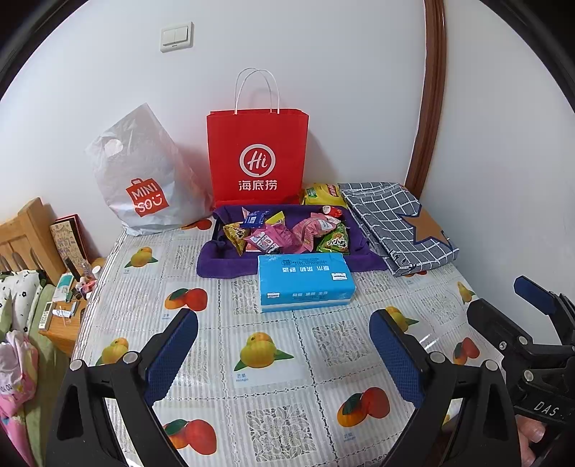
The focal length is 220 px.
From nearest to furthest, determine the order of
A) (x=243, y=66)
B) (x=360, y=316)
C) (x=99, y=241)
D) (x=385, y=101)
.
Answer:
(x=360, y=316) → (x=243, y=66) → (x=385, y=101) → (x=99, y=241)

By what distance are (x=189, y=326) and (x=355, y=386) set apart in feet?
0.897

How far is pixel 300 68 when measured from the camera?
44.6 centimetres

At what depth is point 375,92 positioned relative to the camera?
511 millimetres

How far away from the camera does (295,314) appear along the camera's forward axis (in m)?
0.361

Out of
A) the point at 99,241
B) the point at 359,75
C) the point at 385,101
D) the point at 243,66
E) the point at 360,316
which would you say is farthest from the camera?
the point at 99,241

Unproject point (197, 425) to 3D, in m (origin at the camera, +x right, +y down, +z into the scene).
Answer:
(-0.112, 0.230, 0.204)

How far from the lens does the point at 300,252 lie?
18.75 inches

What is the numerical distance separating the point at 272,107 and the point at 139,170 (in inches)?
14.84

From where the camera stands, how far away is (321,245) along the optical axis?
48.2cm

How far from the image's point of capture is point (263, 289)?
0.327 metres

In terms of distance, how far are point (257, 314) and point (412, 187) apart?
732 mm

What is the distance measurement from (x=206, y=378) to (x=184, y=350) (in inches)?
8.86

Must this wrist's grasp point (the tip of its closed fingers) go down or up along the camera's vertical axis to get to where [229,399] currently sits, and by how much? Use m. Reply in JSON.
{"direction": "down", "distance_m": 0.166}

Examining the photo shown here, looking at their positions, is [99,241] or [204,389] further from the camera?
[99,241]

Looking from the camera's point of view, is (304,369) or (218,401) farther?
(304,369)

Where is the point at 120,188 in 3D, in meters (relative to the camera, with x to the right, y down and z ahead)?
(-0.381, -0.143, 0.400)

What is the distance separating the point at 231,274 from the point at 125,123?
1.200 feet

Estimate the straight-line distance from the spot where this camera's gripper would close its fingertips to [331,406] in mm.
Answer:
220

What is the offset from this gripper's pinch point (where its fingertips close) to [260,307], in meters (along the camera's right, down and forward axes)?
(-0.040, 0.064, 0.236)

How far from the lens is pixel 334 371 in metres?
0.280

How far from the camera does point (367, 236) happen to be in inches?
20.93

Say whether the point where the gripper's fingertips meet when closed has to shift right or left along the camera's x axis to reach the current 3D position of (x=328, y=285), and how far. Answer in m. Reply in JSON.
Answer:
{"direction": "right", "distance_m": 0.070}

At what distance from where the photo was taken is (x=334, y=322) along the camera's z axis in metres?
0.351

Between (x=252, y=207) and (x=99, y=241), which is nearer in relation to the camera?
(x=252, y=207)

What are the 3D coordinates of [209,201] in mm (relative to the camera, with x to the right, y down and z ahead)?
(-202, -132, 569)

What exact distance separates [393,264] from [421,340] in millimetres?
187
